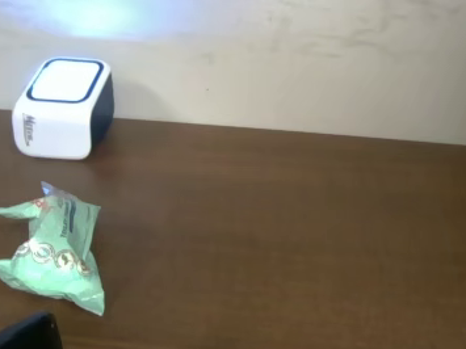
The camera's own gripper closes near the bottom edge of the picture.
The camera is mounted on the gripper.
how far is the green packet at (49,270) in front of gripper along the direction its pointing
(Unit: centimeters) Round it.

17

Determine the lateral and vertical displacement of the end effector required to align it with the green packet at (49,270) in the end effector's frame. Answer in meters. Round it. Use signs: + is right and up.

-0.15, -0.11

